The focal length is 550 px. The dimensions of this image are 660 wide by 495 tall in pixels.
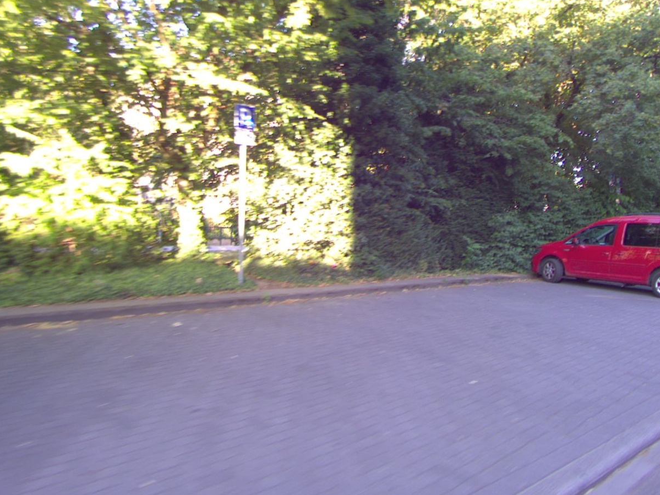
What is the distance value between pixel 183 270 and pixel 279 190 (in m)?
2.65

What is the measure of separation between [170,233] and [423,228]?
6112 mm

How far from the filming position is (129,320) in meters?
7.05

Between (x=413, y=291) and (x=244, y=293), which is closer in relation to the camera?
(x=244, y=293)

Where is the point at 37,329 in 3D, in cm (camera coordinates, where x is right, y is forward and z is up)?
(-346, 630, -93)

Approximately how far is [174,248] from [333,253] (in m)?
3.57

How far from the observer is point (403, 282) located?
11.9 m

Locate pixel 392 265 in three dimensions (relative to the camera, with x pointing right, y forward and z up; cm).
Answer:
(143, 1275, -41)

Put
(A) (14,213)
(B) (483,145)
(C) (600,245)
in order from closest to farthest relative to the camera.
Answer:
(A) (14,213) < (C) (600,245) < (B) (483,145)

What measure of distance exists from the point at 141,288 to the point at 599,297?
9008 millimetres

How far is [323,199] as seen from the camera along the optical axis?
1115 cm

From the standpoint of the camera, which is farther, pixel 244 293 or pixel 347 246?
pixel 347 246

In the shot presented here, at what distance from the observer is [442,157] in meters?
14.3

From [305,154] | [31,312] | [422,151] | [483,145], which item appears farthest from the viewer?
[483,145]

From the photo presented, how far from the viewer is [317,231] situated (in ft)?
36.3

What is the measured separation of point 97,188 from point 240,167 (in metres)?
4.86

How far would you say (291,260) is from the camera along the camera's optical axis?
436 inches

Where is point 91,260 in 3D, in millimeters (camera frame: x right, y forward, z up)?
(-3963, 8888, -211)

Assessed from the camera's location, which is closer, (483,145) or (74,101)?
(74,101)

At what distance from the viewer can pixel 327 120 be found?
1134 centimetres

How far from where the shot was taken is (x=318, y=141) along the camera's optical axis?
10.9 m

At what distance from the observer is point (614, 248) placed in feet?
43.9

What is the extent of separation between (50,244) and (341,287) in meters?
5.16
